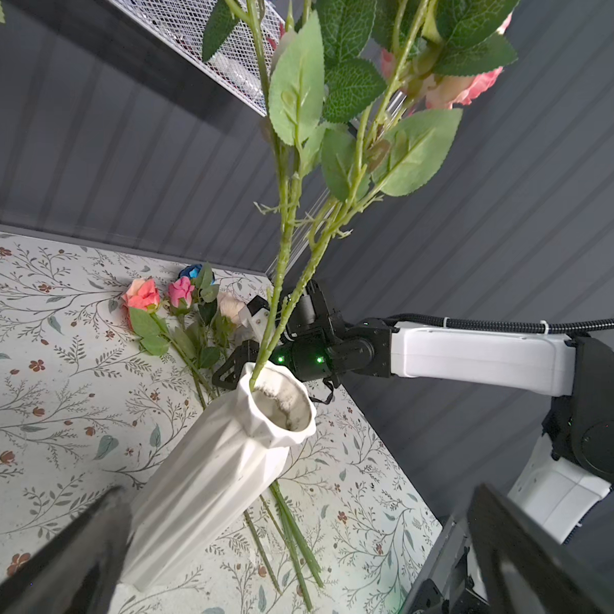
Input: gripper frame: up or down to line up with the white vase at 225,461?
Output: Down.
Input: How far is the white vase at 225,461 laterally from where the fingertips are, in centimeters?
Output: 5.2 centimeters to the left.
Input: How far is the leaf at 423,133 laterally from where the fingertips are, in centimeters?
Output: 7.0 centimeters to the right.
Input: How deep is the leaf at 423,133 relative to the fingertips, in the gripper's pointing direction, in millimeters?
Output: Roughly 145 millimeters.
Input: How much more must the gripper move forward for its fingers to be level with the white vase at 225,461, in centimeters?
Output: Roughly 11.8 centimeters.
